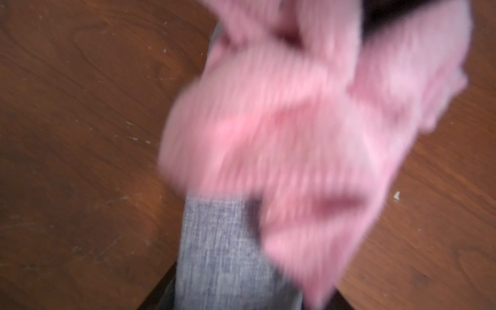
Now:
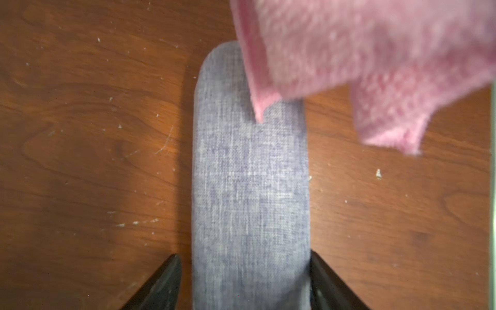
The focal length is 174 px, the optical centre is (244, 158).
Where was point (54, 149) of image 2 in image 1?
[100, 47]
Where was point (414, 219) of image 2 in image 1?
[420, 257]
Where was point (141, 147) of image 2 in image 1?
[177, 76]
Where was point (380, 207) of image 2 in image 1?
[388, 229]
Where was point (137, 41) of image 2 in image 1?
out of view
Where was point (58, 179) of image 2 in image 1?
[94, 75]
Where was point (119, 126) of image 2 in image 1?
[164, 50]
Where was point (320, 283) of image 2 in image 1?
on the gripper
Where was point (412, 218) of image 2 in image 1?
[418, 256]
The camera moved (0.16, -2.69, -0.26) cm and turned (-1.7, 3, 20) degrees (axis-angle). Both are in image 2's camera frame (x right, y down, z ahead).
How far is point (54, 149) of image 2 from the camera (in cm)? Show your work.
Same point in image 1: (100, 47)
Lens distortion: small, but non-square pixels can throw off triangulation
Depth ≈ 10.3 cm
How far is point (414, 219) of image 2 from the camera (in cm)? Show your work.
Same point in image 1: (420, 257)
Lens distortion: small, but non-square pixels can throw off triangulation
Depth ≈ 13.2 cm
